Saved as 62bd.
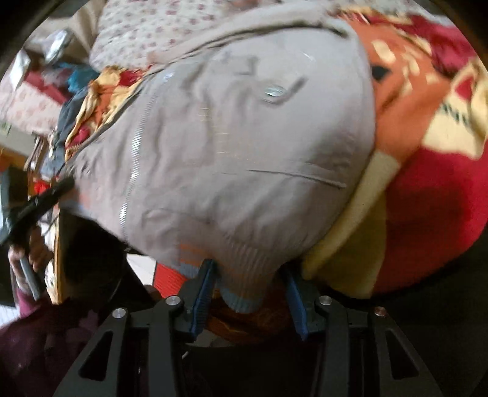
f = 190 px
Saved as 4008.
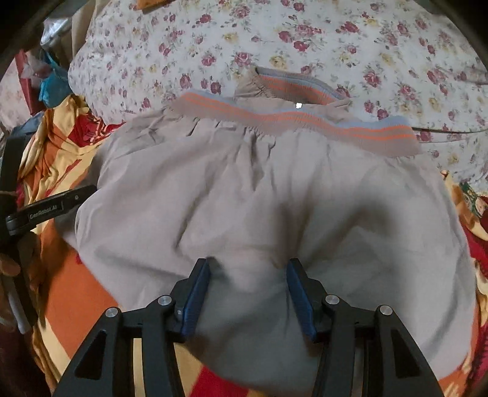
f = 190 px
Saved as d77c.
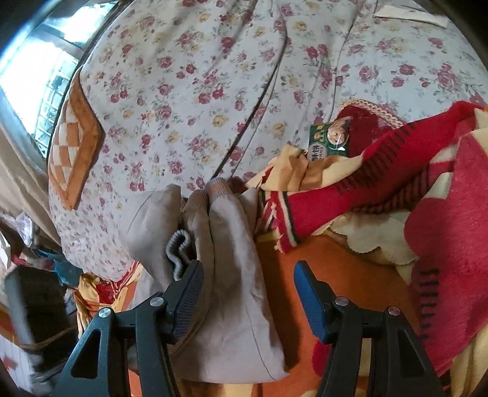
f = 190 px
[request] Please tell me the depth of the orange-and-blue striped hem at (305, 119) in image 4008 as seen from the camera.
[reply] 19.1 cm
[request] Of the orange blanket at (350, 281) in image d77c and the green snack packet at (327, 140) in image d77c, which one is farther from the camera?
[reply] the green snack packet
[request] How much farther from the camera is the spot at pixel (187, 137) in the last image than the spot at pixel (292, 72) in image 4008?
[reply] 10.5 cm
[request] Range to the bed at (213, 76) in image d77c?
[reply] 26.1 cm
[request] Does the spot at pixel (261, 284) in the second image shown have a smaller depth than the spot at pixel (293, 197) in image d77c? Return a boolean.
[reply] true
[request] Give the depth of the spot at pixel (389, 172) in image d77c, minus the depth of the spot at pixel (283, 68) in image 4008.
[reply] -7.4 cm
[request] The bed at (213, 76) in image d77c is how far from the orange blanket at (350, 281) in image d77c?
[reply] 35.6 cm
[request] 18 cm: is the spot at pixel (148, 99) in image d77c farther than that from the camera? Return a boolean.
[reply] true
